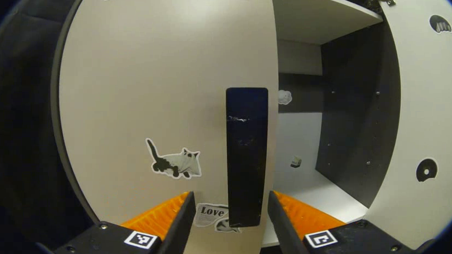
Query: Hey, how wide's the black vertical handle seen at <247, 99>?
Result: 0.03 m
Query: Distance of the cat sticker seen at <177, 165> relative to the black vertical handle seen at <247, 99>?
Result: 0.11 m
Query: What's the depth of the black vertical handle seen at <247, 99> in this frame?
Result: 0.12 m
